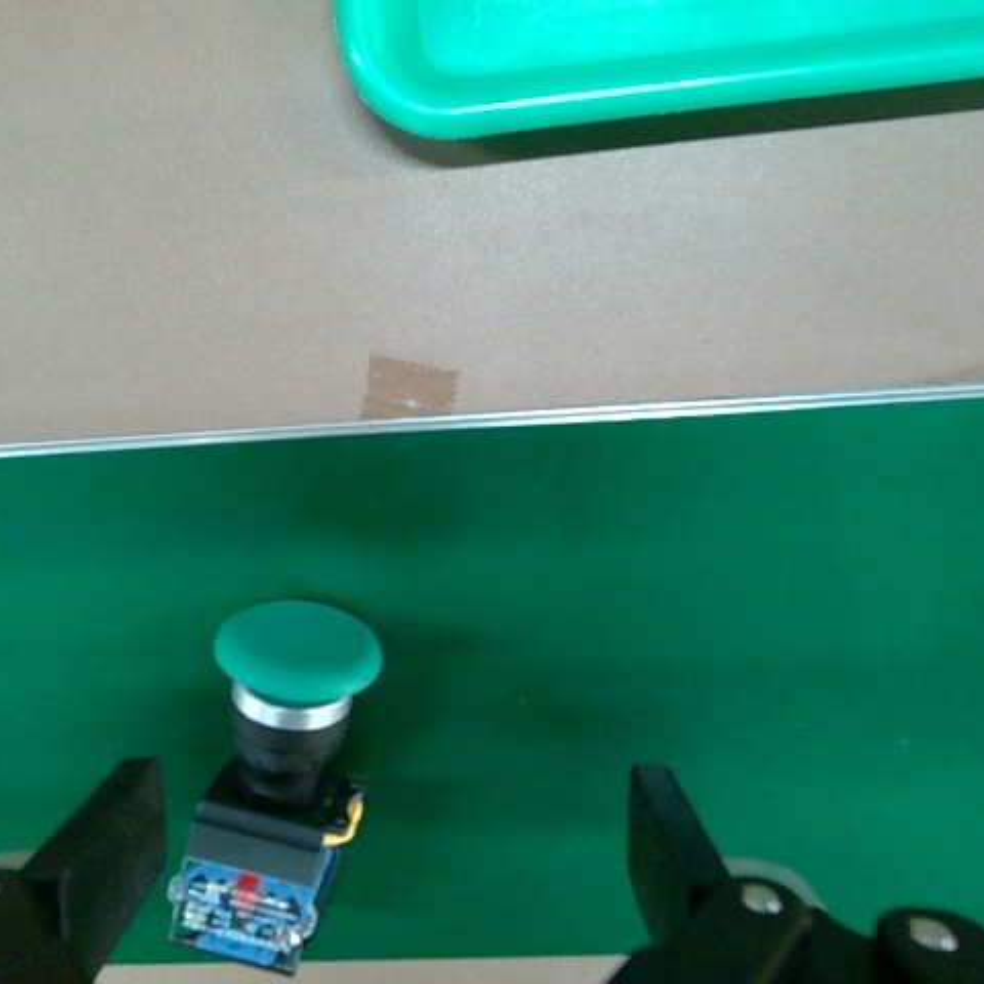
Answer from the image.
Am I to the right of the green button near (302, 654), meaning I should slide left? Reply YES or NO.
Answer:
YES
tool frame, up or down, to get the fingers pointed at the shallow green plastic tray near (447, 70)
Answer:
up
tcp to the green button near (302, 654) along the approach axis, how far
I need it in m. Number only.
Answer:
0.024
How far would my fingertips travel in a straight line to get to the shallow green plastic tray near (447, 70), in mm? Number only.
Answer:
200
